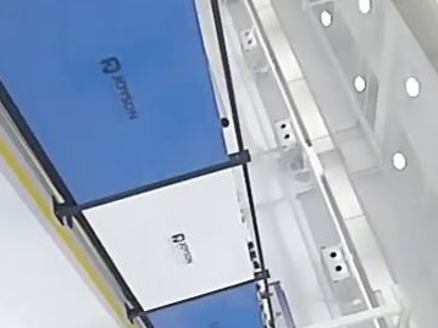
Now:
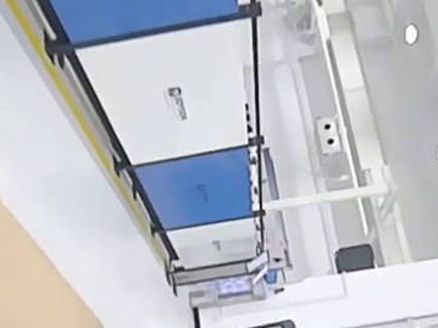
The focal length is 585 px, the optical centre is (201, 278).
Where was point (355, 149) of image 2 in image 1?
[363, 273]
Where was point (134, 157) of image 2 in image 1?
[146, 303]
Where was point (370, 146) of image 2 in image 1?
[377, 269]
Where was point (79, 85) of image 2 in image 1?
[89, 242]
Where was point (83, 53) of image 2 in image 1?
[90, 212]
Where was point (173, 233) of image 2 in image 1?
out of view
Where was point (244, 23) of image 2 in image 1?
[236, 169]
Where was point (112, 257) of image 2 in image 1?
out of view
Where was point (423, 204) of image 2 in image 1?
out of view
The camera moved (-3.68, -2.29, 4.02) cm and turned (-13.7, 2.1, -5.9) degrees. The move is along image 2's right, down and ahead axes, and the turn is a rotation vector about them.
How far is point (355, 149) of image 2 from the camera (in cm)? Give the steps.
Match in image 1: (363, 273)
Lens distortion: small
Without the rotation = (363, 273) rotated by (13.7, -2.1, 5.9) degrees = (351, 147)
Parallax in x = 351 - 355 = -4 px, too small to triangulate
Depth by eye ≈ 636.4 cm
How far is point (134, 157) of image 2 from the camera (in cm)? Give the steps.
Match in image 1: (146, 303)
Lens distortion: small
Without the rotation = (146, 303) rotated by (13.7, -2.1, 5.9) degrees = (128, 155)
Parallax in x = 128 - 134 = -6 px, too small to triangulate
Depth by eye ≈ 393.4 cm
